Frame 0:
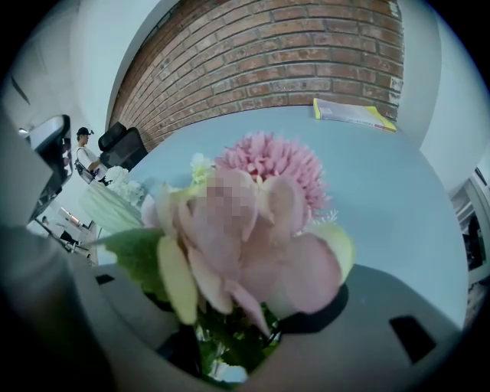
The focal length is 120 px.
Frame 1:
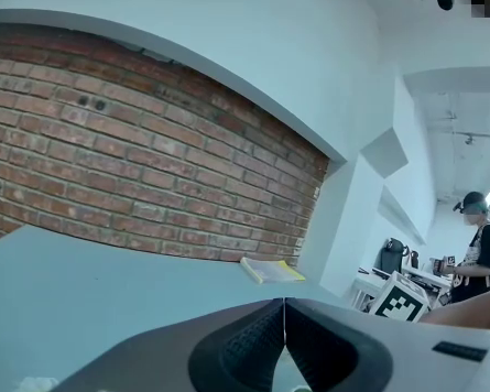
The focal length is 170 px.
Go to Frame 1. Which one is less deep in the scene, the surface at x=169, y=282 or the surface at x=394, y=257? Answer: surface at x=169, y=282
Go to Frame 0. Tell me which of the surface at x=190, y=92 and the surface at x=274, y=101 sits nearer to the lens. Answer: surface at x=274, y=101
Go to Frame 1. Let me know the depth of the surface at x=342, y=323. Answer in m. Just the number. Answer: 0.055
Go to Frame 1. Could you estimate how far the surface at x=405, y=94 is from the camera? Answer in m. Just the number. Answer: 0.683
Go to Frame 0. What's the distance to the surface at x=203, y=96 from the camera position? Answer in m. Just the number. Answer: 0.513
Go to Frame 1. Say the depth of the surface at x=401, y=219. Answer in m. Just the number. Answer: 1.594
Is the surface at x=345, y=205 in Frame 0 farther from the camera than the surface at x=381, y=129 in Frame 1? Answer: no
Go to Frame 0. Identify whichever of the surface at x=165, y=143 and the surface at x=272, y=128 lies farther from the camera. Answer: surface at x=165, y=143
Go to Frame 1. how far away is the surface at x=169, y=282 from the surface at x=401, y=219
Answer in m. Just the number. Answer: 2.561
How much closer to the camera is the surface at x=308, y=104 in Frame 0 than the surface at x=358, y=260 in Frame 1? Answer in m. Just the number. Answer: 0.480
